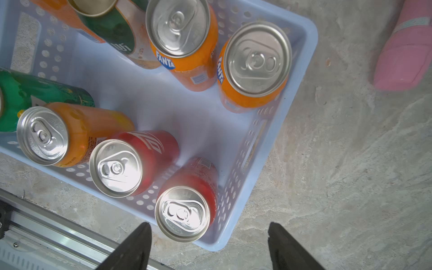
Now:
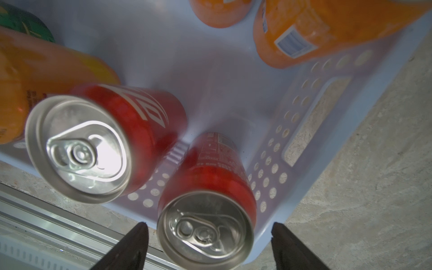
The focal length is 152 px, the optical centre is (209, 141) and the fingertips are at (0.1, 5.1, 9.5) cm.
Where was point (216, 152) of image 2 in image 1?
[194, 168]
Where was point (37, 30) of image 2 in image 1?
[86, 98]
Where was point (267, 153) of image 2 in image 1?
[235, 170]
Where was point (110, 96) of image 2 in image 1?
[132, 137]
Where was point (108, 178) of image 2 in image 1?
[129, 182]
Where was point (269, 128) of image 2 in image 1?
[237, 152]
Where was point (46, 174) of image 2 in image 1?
[95, 180]
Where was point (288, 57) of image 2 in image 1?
[235, 110]
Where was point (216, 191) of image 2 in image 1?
[188, 186]
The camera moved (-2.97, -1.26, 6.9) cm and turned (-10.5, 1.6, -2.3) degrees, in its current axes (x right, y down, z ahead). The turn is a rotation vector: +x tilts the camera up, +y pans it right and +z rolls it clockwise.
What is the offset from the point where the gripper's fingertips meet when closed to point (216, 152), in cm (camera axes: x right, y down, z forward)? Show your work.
Match in image 1: (194, 168)
Lens distortion: small
Without the rotation = (194, 168) rotated by (10.5, -1.6, 2.3) degrees = (189, 139)
Shift in x = 189 - 216 = -27 px
Pixels from centre = 189 - 209 = -20 px
Depth = (focal length * move right - pixels from centre * move ahead) / shift = (152 * (-2.97) - (-20) * 6.9) / (-27) = (-451.44 - (-138)) / (-27) = -313.44 / (-27) = 11.6 cm
Right of the camera = (x - centre x) * depth / focal length = (216 - 209) * 11.6 / 152 = 0.5 cm
Down from the camera = (y - centre y) * depth / focal length = (152 - 141) * 11.6 / 152 = 0.8 cm
Offset = (right, down, depth) - fingertips = (0.5, 0.8, 11.6) - (0.1, 5.1, 9.5) = (0.4, -4.3, 2.1) cm
Would the fingertips close on that exact spot? no
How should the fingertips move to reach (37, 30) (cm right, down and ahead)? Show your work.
Match in image 1: (86, 98)
Lens distortion: small
Without the rotation = (86, 98) rotated by (10.5, -1.6, 2.3) degrees = (71, 59)
Shift in x = 71 - 37 = 34 px
Pixels from centre = 71 - 209 = -138 px
Depth = (focal length * move right - pixels from centre * move ahead) / shift = (152 * (-2.97) - (-138) * 6.9) / 34 = (-451.44 - (-952.2)) / 34 = 500.76 / 34 = 14.7 cm
Right of the camera ~ -16.6 cm
Down from the camera ~ -10.2 cm
Offset = (right, down, depth) - fingertips = (-16.6, -10.2, 14.7) - (0.1, 5.1, 9.5) = (-16.7, -15.3, 5.2) cm
Would the fingertips close on that exact spot? no
